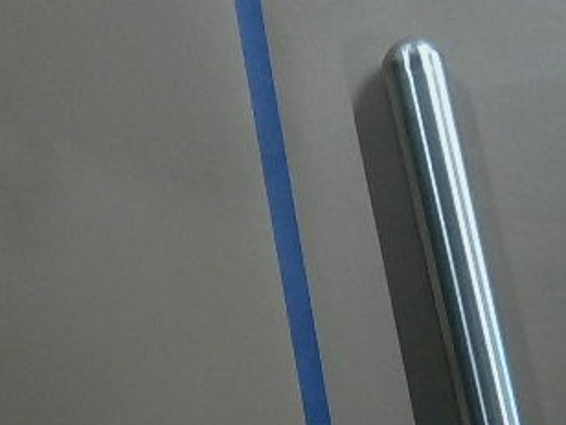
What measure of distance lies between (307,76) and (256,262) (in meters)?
0.075

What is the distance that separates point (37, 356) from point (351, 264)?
0.124m

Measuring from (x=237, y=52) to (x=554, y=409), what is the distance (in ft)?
0.621

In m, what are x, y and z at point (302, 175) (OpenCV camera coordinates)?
(0.008, -0.014, 0.334)

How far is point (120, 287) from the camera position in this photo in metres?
0.330

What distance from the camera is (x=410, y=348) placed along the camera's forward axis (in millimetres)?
334

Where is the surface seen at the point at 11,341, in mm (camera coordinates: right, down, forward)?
(-101, 48, 328)

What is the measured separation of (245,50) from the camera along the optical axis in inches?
13.17

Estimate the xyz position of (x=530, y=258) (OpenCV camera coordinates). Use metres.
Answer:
(0.099, 0.018, 0.337)

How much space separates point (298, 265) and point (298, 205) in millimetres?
24

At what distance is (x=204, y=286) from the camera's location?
13.05 inches

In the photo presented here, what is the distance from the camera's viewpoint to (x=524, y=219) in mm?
337

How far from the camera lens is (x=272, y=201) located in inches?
13.13

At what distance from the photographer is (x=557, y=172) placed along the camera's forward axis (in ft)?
1.109

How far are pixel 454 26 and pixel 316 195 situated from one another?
87 millimetres

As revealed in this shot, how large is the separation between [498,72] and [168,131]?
0.433 feet

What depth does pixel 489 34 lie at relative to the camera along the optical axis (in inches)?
13.31

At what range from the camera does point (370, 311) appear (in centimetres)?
33.4
